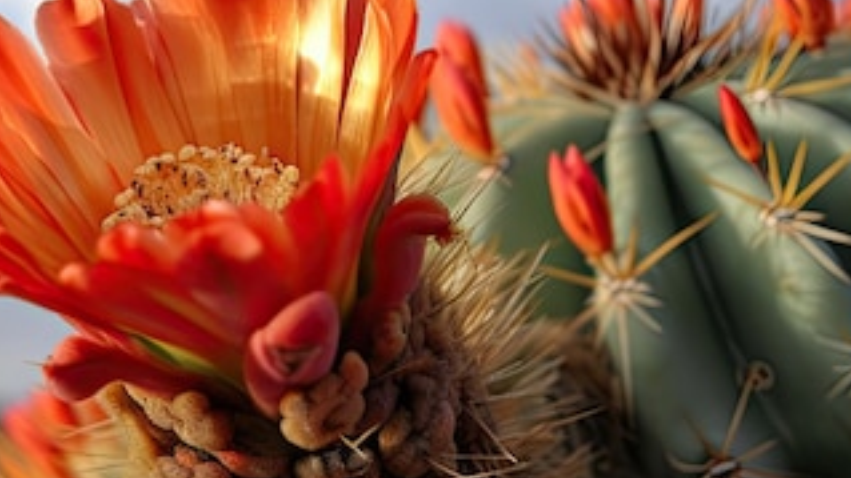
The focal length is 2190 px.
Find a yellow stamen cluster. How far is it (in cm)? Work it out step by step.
Location: (201, 182)
Opposite edges: (116, 198), (297, 169)
Apparent size = sqrt((297 - 116)^2 + (198 - 169)^2) = 183 px
True size: about 2.5 cm
Depth = focal length * true size / apparent size = 2190 * 2.5 / 183 = 29.9 cm
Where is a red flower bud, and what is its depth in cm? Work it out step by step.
Location: (292, 348)
Opposite edges: (254, 401), (332, 297)
Apparent size = sqrt((332 - 254)^2 + (401 - 297)^2) = 130 px
True size: about 1.6 cm
Depth = focal length * true size / apparent size = 2190 * 1.6 / 130 = 27.0 cm
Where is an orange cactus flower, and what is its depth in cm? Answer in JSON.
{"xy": [188, 148], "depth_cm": 29.9}
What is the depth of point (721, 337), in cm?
37.9
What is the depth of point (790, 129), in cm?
39.2
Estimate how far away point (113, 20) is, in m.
0.303
